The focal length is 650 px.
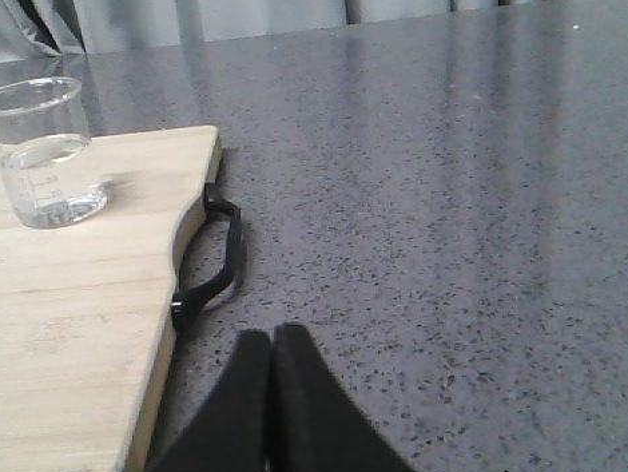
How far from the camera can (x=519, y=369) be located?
0.232 m

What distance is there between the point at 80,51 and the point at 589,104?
54.5cm

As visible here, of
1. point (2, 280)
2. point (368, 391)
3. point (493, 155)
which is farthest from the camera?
point (493, 155)

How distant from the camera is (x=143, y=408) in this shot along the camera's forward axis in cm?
21.0

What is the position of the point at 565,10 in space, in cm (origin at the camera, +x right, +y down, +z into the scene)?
(25.0, -22.5, 65.9)

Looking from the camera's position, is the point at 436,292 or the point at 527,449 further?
the point at 436,292

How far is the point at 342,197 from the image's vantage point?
35.3 cm

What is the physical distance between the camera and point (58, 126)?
0.981ft

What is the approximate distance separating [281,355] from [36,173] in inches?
9.41

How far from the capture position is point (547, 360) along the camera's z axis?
0.235 metres

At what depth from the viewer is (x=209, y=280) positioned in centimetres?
29.5

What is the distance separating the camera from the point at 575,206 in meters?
0.321

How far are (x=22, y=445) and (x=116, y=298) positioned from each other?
67mm

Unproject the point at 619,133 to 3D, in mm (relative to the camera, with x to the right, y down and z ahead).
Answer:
(176, -60, 389)

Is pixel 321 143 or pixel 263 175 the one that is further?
pixel 321 143

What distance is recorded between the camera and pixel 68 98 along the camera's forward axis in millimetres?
299

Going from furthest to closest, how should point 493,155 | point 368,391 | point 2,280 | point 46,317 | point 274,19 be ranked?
point 274,19
point 493,155
point 2,280
point 46,317
point 368,391

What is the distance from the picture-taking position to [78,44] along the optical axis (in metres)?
0.720

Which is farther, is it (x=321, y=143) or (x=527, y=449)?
(x=321, y=143)

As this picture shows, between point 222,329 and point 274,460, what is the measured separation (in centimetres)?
16.6

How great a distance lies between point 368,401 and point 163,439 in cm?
6.9

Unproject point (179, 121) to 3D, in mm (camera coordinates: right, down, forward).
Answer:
(-103, -88, 492)

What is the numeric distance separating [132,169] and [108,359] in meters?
0.165
